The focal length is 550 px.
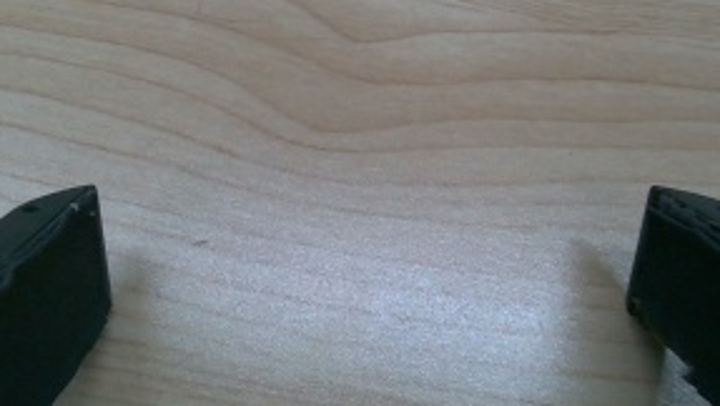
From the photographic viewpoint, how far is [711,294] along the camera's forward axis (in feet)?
0.25

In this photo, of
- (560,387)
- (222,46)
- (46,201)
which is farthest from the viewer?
(222,46)

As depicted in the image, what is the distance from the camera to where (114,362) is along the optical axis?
0.09 meters

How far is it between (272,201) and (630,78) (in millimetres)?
84

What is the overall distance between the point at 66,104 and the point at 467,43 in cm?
9.0

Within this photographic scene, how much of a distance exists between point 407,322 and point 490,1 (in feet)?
0.26

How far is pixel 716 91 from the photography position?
0.12 meters

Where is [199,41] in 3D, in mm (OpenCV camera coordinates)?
(-37, -37, 120)

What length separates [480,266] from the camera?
10.5 cm

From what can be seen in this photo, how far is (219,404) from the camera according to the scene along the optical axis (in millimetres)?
92

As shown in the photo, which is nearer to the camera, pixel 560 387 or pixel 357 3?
pixel 560 387

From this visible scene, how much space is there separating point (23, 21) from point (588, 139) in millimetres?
129

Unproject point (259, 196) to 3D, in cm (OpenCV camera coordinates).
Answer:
(-2.0, -0.1, 10.7)

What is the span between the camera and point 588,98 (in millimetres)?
121

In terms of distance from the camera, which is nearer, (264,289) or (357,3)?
(264,289)

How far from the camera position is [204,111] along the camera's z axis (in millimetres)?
113

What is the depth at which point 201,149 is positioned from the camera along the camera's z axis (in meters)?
0.11

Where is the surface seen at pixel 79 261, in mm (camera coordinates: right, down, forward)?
(-39, 8, 74)

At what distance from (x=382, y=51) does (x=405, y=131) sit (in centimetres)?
2.1

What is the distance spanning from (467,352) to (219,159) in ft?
0.20

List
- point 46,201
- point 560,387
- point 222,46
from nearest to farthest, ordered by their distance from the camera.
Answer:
point 46,201 < point 560,387 < point 222,46

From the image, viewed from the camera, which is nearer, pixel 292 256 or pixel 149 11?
pixel 292 256

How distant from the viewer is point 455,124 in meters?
0.12
